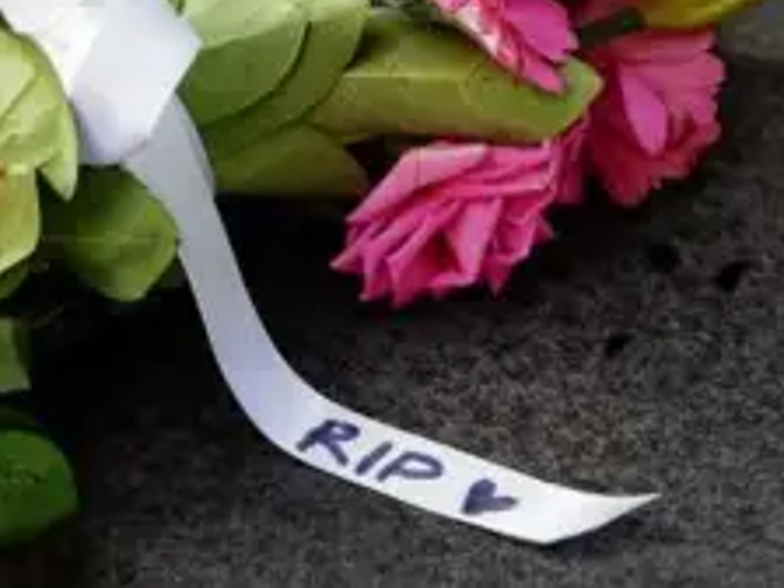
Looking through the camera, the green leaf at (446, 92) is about 1120 millimeters away.
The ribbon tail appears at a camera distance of 1124 millimeters.
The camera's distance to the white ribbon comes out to 1108 millimeters.
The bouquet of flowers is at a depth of 1122 millimeters.
